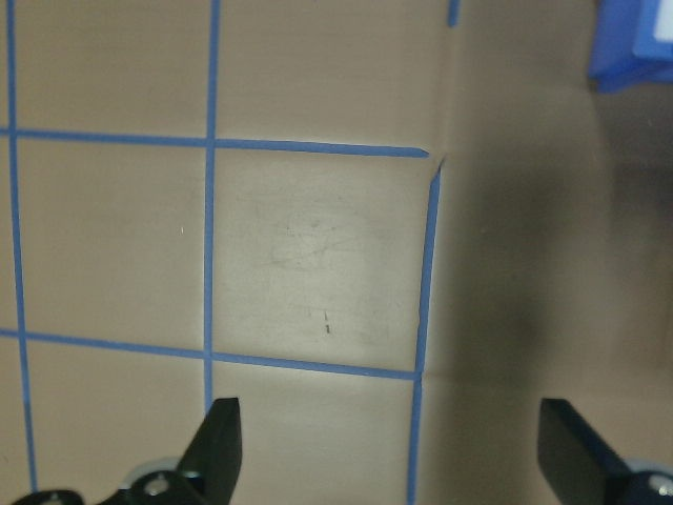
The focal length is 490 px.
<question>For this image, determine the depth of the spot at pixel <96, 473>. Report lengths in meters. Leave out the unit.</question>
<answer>0.609</answer>
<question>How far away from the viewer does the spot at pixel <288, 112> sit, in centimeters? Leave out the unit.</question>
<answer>50.8</answer>
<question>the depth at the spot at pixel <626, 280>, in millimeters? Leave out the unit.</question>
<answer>478</answer>
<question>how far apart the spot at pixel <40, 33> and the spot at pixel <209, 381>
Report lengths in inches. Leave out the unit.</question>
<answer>17.1</answer>
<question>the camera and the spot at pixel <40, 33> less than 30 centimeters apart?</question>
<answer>no</answer>
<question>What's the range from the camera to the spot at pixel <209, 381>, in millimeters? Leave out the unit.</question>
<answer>566</answer>
